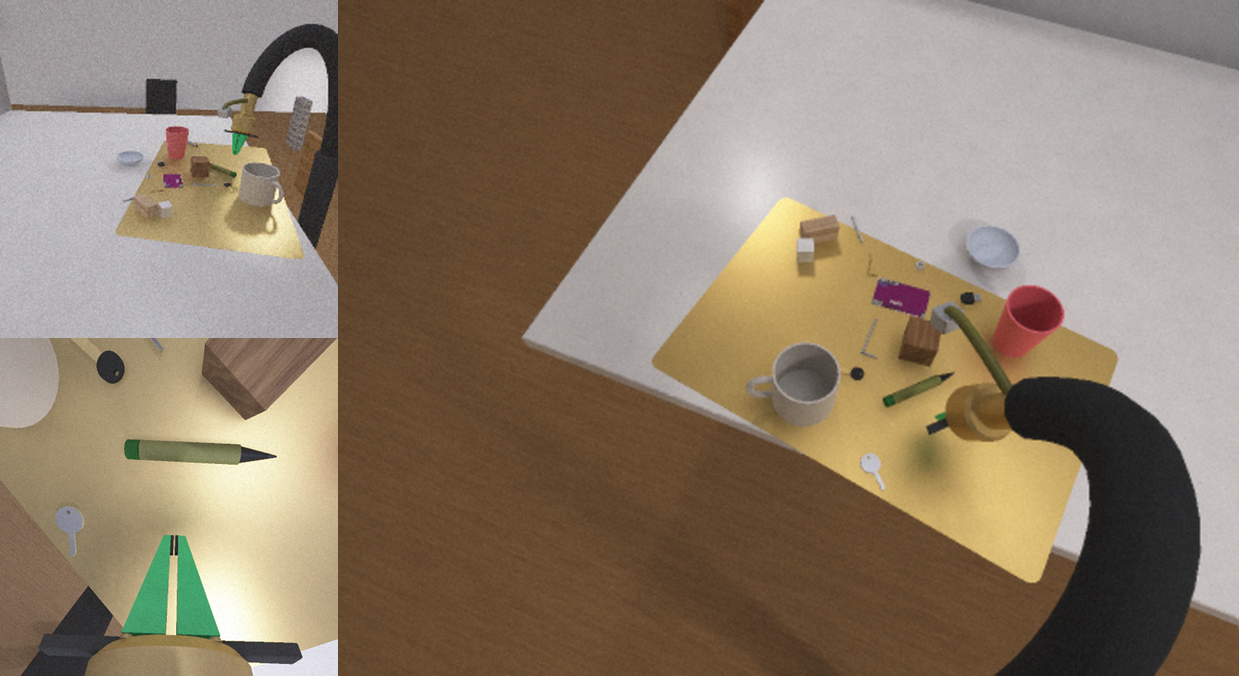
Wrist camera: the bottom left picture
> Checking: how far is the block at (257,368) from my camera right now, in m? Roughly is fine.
0.11 m.
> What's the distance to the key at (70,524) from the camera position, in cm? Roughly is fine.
20 cm.
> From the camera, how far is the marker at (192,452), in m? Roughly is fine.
0.15 m.
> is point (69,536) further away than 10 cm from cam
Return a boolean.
True
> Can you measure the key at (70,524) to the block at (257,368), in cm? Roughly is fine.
19 cm.
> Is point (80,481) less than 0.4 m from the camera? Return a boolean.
True
